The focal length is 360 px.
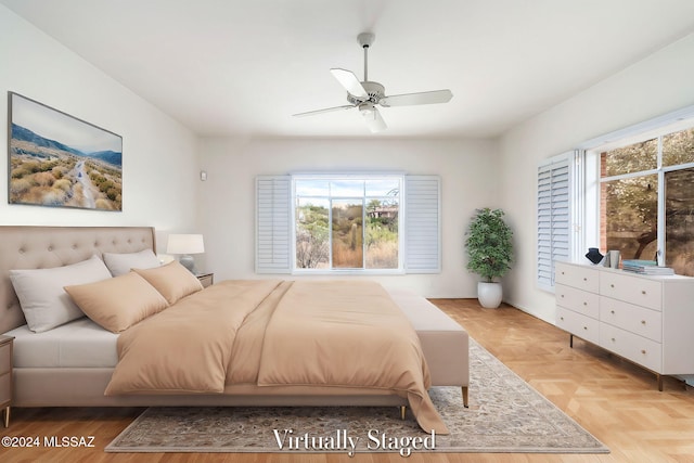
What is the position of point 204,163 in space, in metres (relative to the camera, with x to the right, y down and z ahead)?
(-2.27, -1.09, 5.79)

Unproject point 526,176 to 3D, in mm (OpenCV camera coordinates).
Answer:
(2507, -773, 5078)

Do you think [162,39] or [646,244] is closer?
[162,39]

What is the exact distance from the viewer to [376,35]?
2.76 m

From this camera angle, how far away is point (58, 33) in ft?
8.93

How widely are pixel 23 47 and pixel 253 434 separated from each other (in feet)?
9.98

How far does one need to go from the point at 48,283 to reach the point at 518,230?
5329 millimetres

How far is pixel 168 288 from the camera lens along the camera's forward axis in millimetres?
2955

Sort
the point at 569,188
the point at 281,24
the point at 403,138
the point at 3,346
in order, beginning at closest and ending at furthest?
the point at 3,346
the point at 281,24
the point at 569,188
the point at 403,138

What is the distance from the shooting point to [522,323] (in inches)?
179

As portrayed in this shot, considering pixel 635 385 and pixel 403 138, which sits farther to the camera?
pixel 403 138

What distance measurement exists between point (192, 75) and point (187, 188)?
2192mm

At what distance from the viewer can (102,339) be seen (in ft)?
7.09

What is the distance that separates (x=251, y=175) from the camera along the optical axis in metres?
5.84

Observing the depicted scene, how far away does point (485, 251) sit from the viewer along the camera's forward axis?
5277 mm

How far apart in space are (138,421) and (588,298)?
373cm

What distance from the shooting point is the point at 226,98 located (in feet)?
13.2

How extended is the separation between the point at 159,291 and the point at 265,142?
3507 mm

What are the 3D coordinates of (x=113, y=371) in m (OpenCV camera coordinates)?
(-1.38, 0.82, 2.14)

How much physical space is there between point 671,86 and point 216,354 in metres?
3.94

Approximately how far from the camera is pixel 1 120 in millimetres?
2414

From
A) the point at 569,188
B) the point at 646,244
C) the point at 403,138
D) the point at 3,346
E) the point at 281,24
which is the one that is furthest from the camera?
the point at 403,138

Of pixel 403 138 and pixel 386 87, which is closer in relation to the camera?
pixel 386 87
